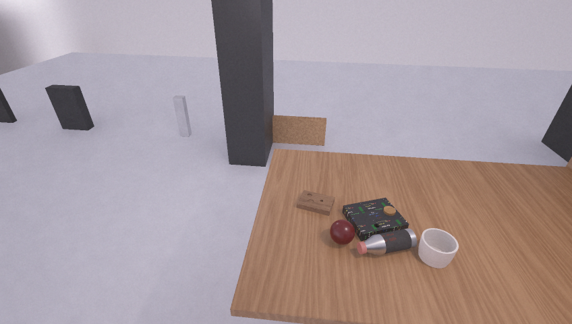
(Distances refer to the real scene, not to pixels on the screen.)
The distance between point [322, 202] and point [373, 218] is 6.3 inches.
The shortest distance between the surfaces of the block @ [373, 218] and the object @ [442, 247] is 2.2 inches.
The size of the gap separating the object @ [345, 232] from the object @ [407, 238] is 0.6 inches.
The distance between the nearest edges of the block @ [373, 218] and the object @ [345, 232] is 0.8 inches.
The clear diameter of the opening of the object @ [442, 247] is 3.0 inches.
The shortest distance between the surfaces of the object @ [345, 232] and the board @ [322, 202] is 2.7 inches.
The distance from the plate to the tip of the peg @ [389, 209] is 0.3 inches.
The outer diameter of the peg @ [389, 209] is 1.4 inches.
